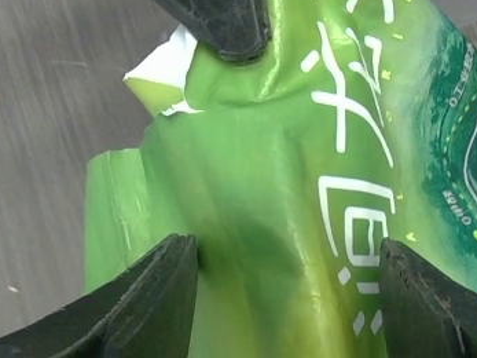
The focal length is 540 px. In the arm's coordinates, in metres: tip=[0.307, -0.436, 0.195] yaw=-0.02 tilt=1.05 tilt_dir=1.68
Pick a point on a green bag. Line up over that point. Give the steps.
Green bag: at (318, 150)
Going straight down, the gripper lands at: (287, 250)
Error right in the picture ≈ 0.010 m
Error up in the picture ≈ 0.026 m
Picture right, in the arm's axes = (cos(yaw), sin(yaw)) = (cos(-0.02), sin(-0.02)) = (1.000, -0.020)
Picture up, in the arm's axes = (-sin(yaw), cos(yaw)) = (0.020, 1.000)
Move = error right * picture right + error up * picture up = 0.010 * (1.000, -0.020) + 0.026 * (0.020, 1.000) = (0.011, 0.026) m
Goal = tip + move = (0.307, -0.436) + (0.011, 0.026) = (0.318, -0.410) m
Distance to move = sqrt(0.011^2 + 0.026^2) = 0.028 m
Lined up already (within 0.02 m)? 0.028 >= 0.02, so no
